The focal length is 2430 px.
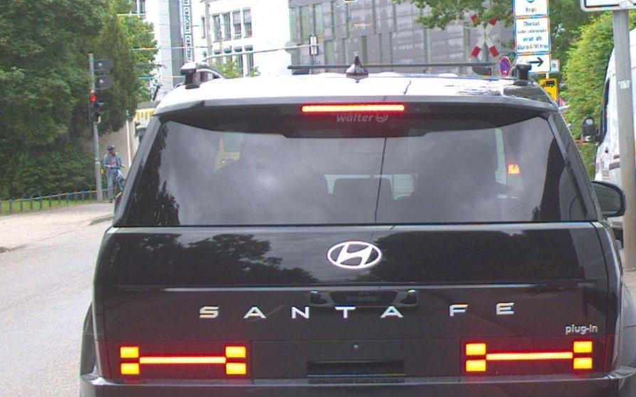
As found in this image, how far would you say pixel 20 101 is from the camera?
63.9m

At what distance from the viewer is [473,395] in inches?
290

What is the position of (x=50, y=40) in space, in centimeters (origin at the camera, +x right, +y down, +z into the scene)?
(-668, -393, 6123)

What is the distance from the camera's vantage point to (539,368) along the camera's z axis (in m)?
7.45

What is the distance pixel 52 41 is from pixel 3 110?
3550mm

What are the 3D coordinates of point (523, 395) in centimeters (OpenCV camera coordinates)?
(63, 60, 746)

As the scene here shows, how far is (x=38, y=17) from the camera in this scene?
61379mm

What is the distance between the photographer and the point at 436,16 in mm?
68128

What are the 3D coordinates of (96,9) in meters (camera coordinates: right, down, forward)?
(-5.59, -4.76, 61.96)

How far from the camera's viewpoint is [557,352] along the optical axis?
7.42 m

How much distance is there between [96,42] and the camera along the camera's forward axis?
7347cm

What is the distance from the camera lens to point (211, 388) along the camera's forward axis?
7460mm

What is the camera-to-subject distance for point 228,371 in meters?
7.52
